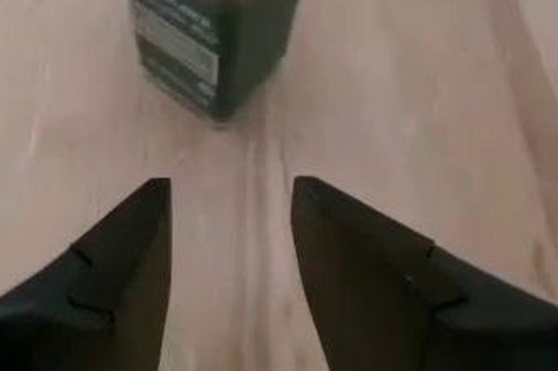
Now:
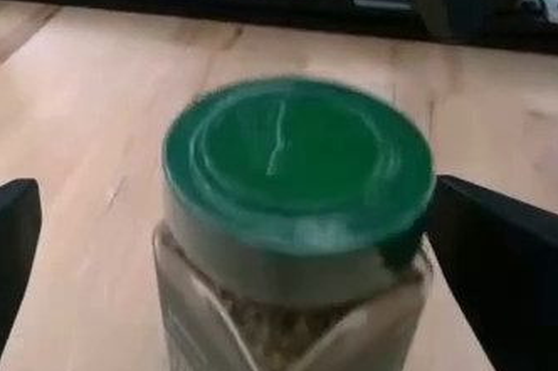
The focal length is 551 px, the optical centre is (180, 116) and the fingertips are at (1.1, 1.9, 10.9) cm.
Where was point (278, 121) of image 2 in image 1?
out of view
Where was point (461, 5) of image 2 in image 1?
out of view
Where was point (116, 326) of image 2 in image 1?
[76, 31]
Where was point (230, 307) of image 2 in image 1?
out of view
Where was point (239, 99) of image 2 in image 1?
out of view
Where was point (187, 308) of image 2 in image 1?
out of view
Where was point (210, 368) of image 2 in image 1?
[178, 3]
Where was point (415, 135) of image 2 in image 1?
out of view
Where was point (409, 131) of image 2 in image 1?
out of view
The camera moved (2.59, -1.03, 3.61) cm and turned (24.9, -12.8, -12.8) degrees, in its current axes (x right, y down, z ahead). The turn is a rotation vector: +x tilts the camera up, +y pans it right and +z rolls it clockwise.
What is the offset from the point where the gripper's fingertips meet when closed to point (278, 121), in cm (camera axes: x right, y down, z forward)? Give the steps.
In image 1: out of view, so can't triangulate
Depth by eye ≈ 9.9 cm
Right of the camera = (x − centre x) × depth / focal length = (278 − 180) × 9.9 / 551 = 1.8 cm
Down from the camera = (y − centre y) × depth / focal length = (121 − 116) × 9.9 / 551 = 0.1 cm
Offset = (right, down, depth) − fingertips = (1.8, 0.1, 9.9) − (1.1, 1.9, 10.9) = (0.7, -1.8, -1.0) cm
Would the fingertips close on that exact spot? no
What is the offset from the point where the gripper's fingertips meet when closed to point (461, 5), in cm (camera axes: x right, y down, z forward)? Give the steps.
In image 1: out of view, so can't triangulate
Depth by eye ≈ 14.6 cm
Right of the camera = (x − centre x) × depth / focal length = (461 − 180) × 14.6 / 551 = 7.4 cm
Down from the camera = (y − centre y) × depth / focal length = (5 − 116) × 14.6 / 551 = -2.9 cm
Offset = (right, down, depth) − fingertips = (7.4, -2.9, 14.6) − (1.1, 1.9, 10.9) = (6.3, -4.8, 3.7) cm
Would the fingertips close on that exact spot? no
